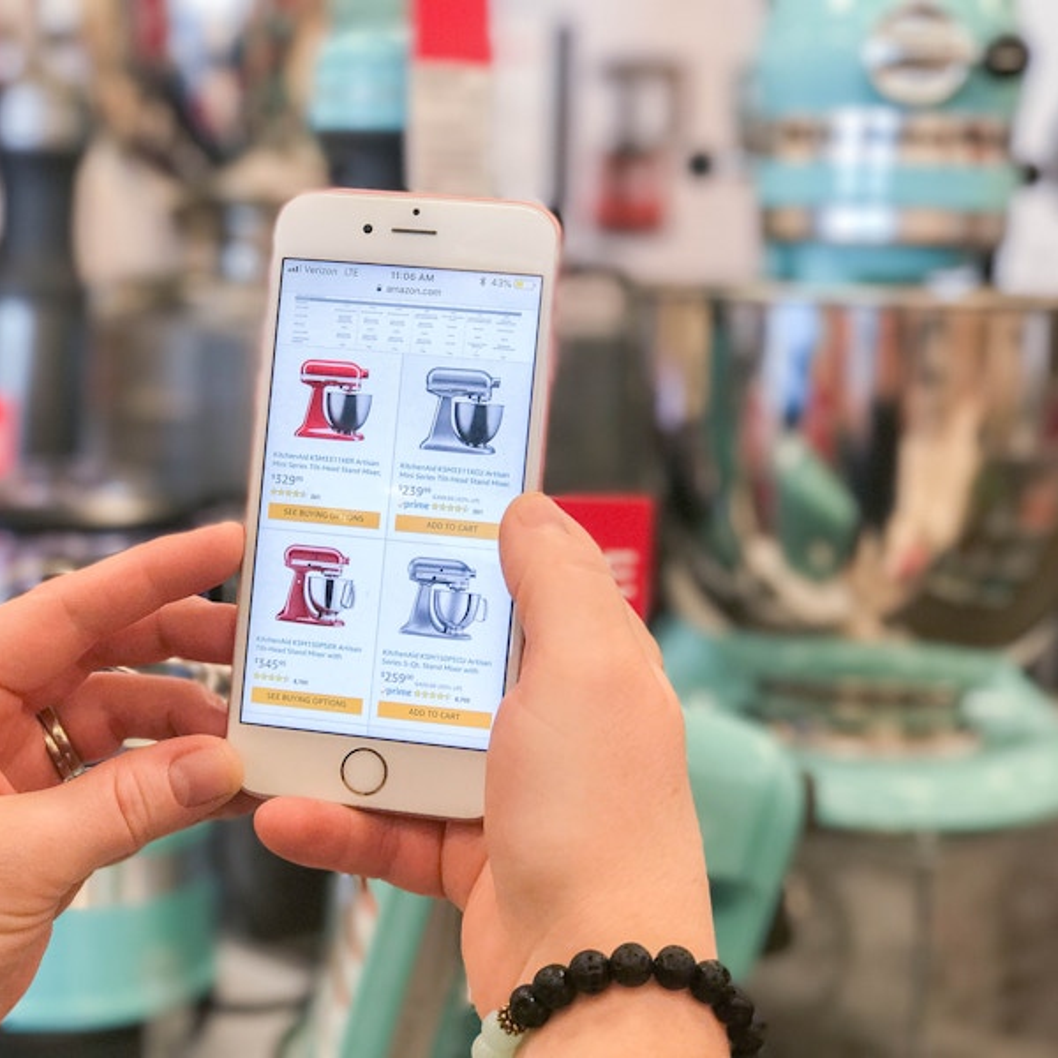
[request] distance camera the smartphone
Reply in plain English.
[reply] From the lens, the smartphone is about 523 millimeters away.
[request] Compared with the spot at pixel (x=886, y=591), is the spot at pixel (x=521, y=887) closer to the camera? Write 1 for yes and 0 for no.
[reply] 1
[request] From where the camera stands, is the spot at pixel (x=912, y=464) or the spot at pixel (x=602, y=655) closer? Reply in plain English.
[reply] Of the two, the spot at pixel (x=912, y=464) and the spot at pixel (x=602, y=655), the one nearest the camera is the spot at pixel (x=602, y=655).
